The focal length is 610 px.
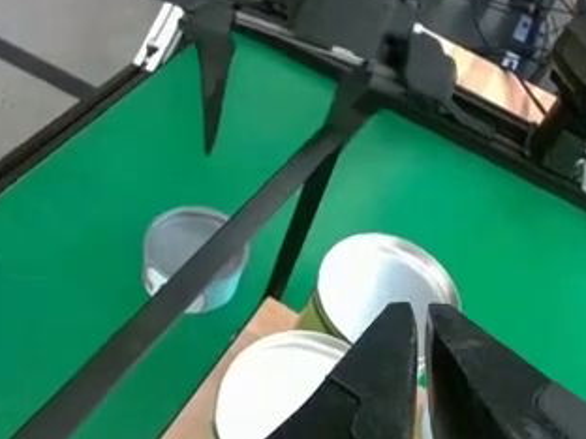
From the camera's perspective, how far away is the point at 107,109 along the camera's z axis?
0.50 metres

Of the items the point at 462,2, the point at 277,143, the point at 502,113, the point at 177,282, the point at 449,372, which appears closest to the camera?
the point at 449,372

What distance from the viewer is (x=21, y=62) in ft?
5.77

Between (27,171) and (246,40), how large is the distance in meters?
0.26

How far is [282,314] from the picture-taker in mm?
362

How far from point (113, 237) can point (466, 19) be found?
2.18 m

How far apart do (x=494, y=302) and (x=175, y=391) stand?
0.25m

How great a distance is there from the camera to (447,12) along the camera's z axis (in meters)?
2.31

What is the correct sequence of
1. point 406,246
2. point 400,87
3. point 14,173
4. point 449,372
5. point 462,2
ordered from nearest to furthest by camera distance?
point 449,372 < point 406,246 < point 400,87 < point 14,173 < point 462,2

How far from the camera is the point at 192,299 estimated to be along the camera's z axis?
20.1 centimetres

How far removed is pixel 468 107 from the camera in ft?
2.02

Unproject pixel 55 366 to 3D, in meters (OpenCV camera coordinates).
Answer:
(-0.132, 0.083, 0.361)

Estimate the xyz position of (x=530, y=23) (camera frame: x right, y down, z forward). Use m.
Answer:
(0.969, -0.802, 2.396)

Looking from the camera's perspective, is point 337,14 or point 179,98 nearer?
point 337,14

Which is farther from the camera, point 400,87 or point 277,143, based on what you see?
point 277,143

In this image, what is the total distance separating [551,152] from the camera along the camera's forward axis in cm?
56.2

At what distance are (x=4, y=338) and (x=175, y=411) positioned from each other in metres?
0.10

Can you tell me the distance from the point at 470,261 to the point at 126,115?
11.79 inches

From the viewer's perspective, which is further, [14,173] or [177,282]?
[14,173]

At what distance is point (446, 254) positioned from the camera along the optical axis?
19.21 inches

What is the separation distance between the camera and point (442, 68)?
35.0cm

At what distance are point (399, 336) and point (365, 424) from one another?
26mm

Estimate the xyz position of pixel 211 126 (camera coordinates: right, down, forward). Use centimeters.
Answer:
(-4.6, -5.4, 36.4)
